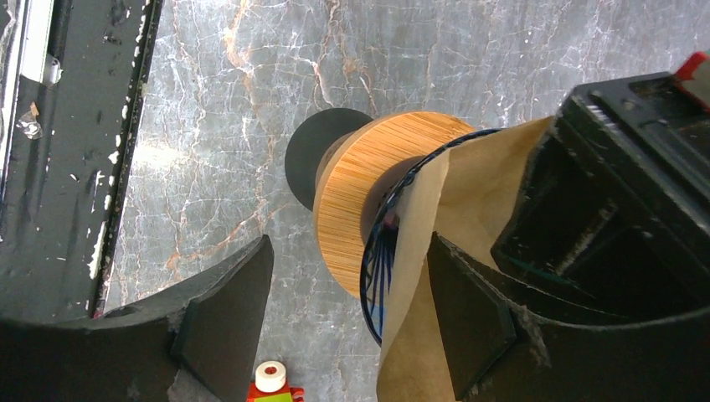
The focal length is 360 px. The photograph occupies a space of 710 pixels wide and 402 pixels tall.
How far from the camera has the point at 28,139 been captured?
0.770 ft

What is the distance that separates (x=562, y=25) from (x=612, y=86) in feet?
1.078

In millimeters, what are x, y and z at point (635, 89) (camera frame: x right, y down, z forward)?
(63, -25, 80)

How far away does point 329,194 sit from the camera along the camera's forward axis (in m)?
0.159

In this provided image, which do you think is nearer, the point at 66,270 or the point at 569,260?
the point at 569,260

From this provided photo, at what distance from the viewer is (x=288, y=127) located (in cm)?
28.6

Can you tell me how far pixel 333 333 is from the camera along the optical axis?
35.5 cm

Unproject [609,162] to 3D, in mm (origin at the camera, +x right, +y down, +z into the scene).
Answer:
(51, -8, 71)

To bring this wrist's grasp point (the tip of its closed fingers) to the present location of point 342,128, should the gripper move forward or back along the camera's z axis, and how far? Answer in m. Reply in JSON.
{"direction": "forward", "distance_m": 0.149}

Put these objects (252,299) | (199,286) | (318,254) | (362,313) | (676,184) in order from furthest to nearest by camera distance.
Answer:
1. (362,313)
2. (318,254)
3. (252,299)
4. (199,286)
5. (676,184)

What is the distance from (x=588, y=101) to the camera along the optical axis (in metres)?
0.075

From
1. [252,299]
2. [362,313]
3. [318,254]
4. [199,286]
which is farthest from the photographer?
[362,313]

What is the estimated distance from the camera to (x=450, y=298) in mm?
114

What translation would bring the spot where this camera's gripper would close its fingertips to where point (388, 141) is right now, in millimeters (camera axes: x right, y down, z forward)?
(17, -44, 11)

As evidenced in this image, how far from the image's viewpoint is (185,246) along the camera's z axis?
0.287 meters

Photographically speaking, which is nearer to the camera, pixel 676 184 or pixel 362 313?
pixel 676 184

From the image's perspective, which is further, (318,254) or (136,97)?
(318,254)

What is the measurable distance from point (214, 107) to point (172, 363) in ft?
0.763

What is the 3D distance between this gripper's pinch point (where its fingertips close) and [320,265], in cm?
18.7

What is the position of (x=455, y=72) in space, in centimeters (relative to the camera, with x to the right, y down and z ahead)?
(9.1, -11.4, 31.8)

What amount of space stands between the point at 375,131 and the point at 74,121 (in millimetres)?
215

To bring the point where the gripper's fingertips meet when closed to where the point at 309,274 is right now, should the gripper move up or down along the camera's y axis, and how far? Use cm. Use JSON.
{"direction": "down", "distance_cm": 4.9}

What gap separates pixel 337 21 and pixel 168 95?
13.6 centimetres

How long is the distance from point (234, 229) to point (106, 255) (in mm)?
94

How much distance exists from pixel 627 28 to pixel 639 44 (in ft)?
0.086

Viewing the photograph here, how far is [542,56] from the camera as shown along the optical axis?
342 millimetres

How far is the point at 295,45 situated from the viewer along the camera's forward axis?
0.889 feet
